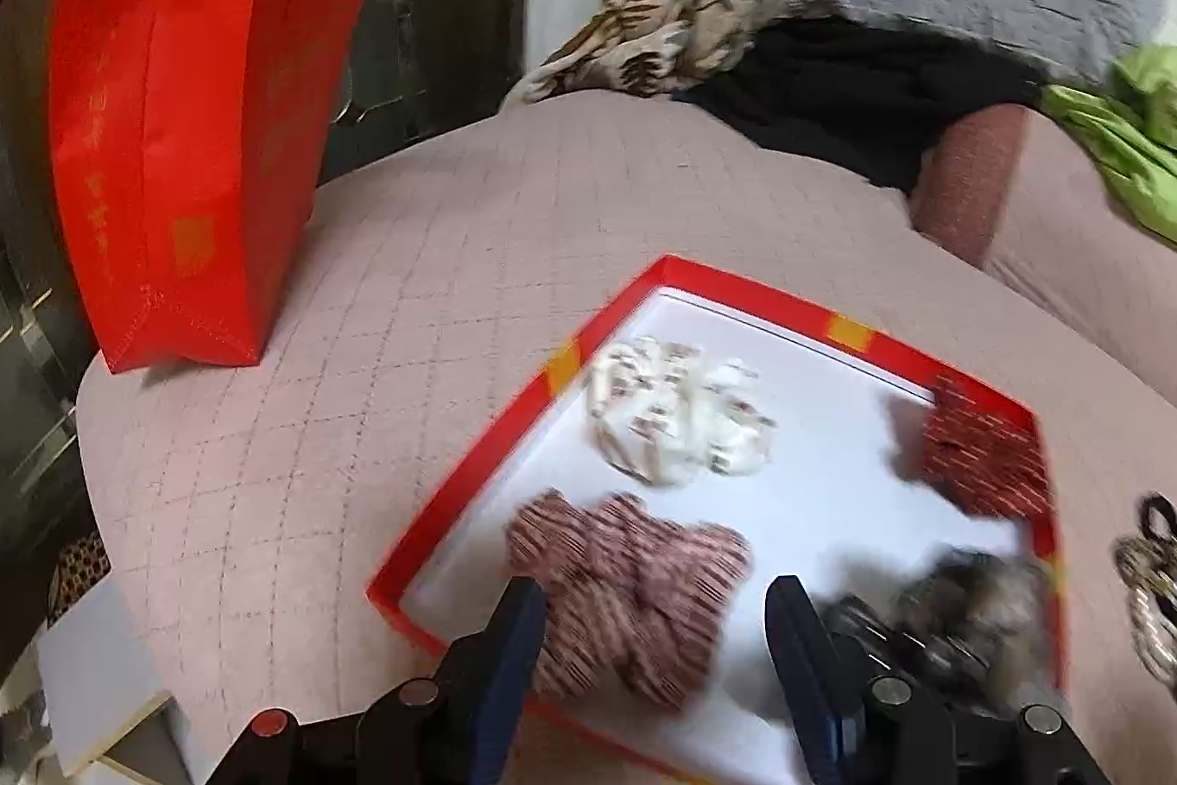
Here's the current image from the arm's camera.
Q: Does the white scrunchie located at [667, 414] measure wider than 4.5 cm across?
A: yes
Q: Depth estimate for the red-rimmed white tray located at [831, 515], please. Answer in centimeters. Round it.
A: ~23 cm
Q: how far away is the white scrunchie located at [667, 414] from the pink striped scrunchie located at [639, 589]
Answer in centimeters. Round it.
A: ~7 cm
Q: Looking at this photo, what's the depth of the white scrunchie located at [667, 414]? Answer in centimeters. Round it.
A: ~21 cm
